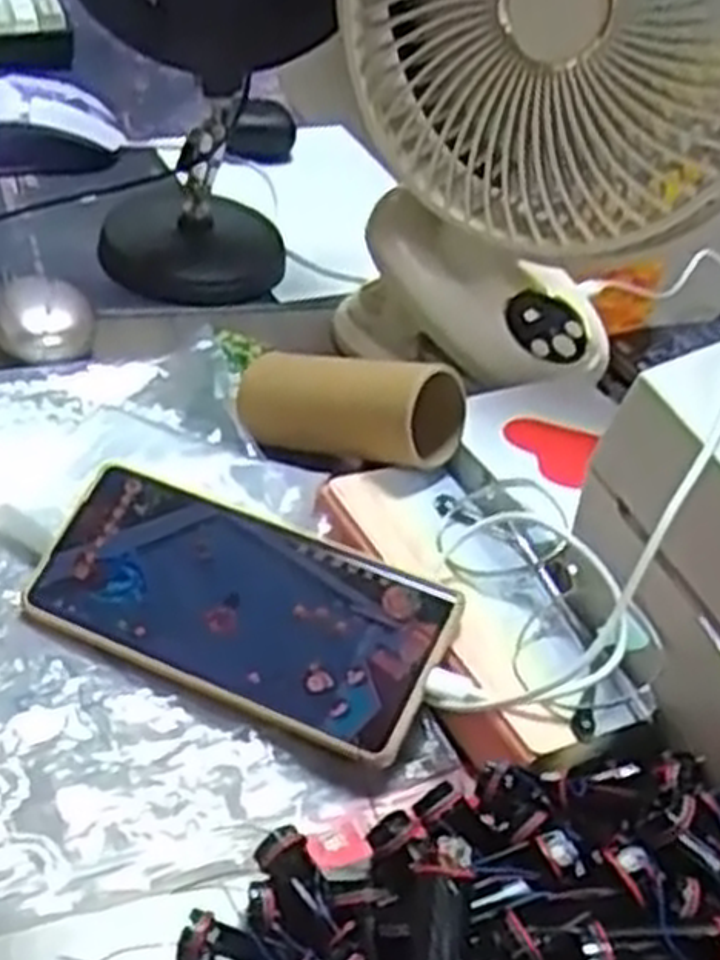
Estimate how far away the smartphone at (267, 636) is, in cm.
45.4
